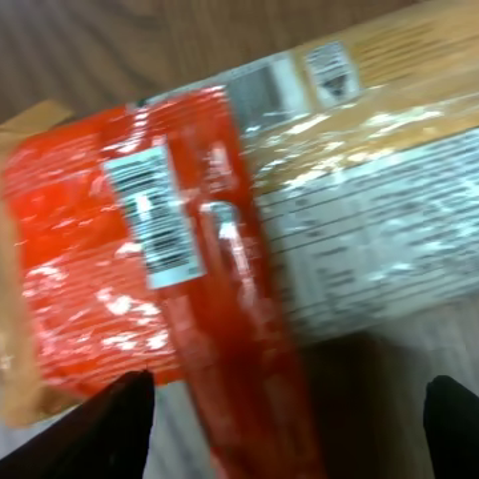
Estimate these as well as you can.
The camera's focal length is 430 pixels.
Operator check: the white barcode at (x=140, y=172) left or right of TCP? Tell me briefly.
Should be left.

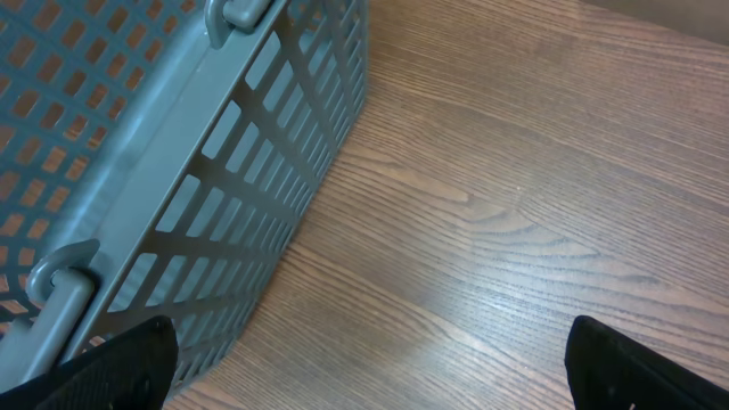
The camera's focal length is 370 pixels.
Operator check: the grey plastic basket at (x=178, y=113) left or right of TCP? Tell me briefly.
Should be left.

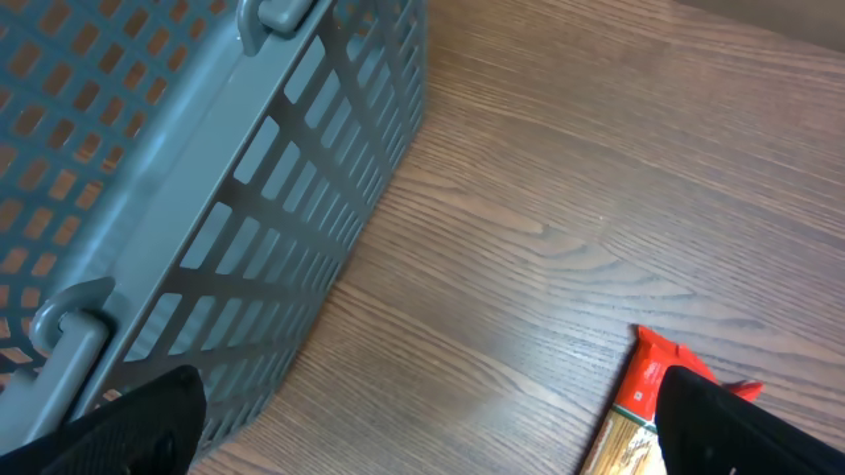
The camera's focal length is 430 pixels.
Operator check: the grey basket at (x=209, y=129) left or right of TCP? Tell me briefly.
Should be left.

